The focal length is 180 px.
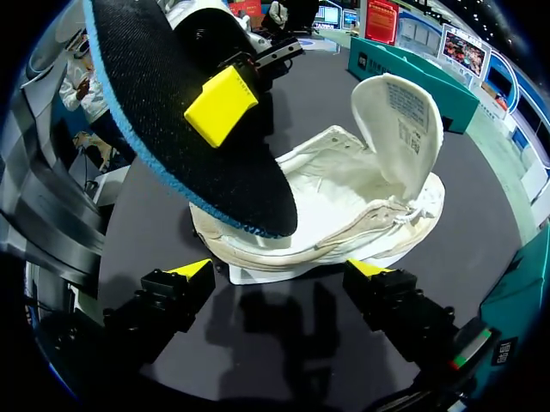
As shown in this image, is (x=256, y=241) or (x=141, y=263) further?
(x=141, y=263)

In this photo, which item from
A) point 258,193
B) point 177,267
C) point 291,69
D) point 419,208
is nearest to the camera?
point 258,193

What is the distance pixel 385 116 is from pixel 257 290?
19.5cm

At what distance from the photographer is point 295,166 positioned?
15.3cm

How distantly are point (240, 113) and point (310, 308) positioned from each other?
18.2 centimetres

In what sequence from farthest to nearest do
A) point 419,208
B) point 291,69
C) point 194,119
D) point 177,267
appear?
point 291,69
point 177,267
point 419,208
point 194,119

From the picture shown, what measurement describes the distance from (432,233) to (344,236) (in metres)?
0.198

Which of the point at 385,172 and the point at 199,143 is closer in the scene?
the point at 199,143

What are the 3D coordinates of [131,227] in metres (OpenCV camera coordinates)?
(-0.237, 0.048, 0.221)

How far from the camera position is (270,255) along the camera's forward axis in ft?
0.373

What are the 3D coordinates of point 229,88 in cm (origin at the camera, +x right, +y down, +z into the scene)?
(-2.3, -5.1, 7.3)

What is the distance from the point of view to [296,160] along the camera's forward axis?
0.150 meters

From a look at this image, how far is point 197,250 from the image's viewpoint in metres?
0.201

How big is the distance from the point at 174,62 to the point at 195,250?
7.84 inches

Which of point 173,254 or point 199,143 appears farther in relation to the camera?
point 173,254

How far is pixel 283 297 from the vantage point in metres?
0.169

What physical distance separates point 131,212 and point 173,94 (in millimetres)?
283

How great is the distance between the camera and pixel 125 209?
0.240m

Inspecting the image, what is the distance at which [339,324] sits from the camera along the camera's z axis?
0.481 feet

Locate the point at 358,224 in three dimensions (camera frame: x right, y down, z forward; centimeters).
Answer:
(4.7, 1.6, 9.9)

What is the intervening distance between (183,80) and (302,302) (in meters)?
0.205

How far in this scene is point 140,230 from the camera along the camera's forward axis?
0.217 metres

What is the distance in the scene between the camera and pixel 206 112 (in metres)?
0.065
